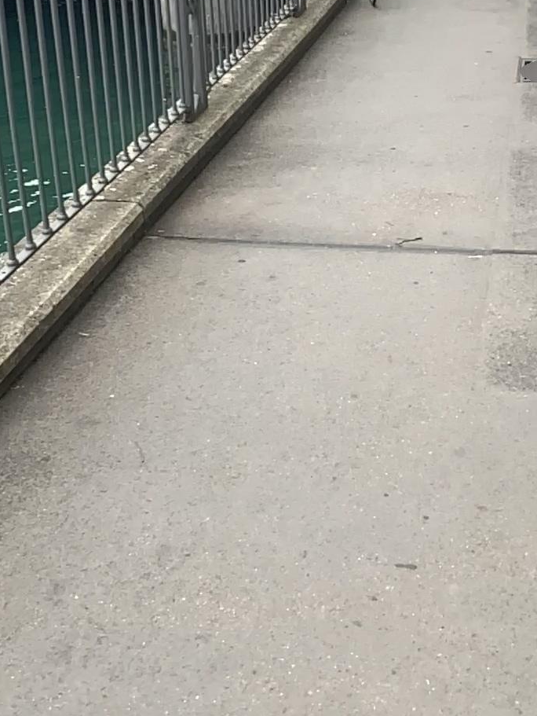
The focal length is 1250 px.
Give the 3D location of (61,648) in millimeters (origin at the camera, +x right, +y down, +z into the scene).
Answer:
(-377, 532, 2408)

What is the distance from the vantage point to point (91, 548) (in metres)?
2.69

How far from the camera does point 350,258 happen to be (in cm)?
406

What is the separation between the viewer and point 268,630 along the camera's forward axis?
2425 mm

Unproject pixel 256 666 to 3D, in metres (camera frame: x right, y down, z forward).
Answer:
(-0.02, 0.55, 2.34)

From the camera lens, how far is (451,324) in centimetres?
360

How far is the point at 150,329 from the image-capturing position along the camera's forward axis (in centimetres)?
364

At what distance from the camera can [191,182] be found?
4789mm

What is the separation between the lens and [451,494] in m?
2.80

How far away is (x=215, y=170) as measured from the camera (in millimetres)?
4868

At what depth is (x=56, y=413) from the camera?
321 cm

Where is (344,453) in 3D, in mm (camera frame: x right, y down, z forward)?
(180, 225, 2979)
